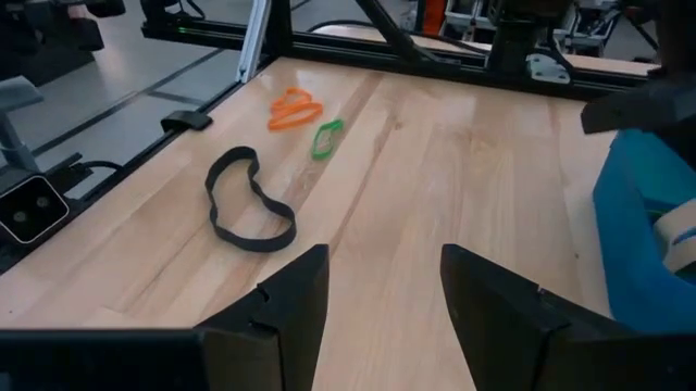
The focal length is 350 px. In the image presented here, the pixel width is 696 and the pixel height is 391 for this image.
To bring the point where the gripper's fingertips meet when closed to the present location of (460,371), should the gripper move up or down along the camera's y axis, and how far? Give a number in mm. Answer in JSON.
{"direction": "down", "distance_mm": 90}

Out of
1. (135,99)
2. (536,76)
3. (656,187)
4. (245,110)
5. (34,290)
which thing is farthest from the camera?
(135,99)

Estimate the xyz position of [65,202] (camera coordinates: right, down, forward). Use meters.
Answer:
(-0.246, 0.004, 0.302)

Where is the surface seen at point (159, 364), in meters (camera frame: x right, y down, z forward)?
(-0.020, 0.017, 0.036)

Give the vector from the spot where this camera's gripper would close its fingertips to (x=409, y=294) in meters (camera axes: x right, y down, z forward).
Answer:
(0.033, 0.053, 0.150)

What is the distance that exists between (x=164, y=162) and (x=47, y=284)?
154mm

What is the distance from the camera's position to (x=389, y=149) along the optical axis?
1.296ft

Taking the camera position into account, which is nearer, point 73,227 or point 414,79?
point 73,227

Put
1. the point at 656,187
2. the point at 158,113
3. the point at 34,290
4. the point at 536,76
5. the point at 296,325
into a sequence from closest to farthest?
the point at 296,325 < the point at 34,290 < the point at 656,187 < the point at 536,76 < the point at 158,113

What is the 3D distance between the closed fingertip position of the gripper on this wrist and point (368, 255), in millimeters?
178

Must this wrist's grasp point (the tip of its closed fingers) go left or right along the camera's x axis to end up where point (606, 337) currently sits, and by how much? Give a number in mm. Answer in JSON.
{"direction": "right", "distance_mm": 30}

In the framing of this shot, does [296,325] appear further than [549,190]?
No

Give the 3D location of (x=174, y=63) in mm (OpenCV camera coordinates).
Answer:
(-1325, -1016, 2650)

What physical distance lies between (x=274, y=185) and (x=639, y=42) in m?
3.695

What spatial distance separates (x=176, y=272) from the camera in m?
0.271

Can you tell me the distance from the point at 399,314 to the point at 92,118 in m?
2.429

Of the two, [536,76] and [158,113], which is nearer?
[536,76]

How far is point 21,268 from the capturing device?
271 mm

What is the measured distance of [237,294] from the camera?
25.7 cm

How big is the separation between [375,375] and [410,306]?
2.15 inches

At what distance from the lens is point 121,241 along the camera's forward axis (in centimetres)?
29.2

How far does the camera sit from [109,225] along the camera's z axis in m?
0.305

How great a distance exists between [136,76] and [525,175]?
111.76 inches

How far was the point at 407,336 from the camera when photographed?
0.774 feet

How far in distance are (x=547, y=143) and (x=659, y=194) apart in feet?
0.380

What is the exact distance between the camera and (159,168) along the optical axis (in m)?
0.365

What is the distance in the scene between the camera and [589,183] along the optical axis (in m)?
0.355
